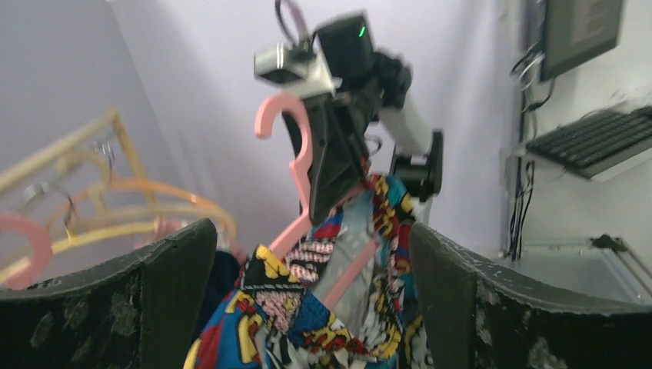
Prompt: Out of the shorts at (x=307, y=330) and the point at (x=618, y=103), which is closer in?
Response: the shorts at (x=307, y=330)

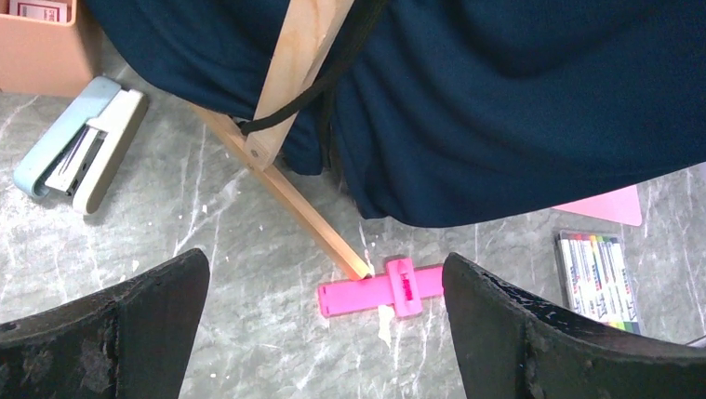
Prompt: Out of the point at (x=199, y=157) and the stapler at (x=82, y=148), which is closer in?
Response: the stapler at (x=82, y=148)

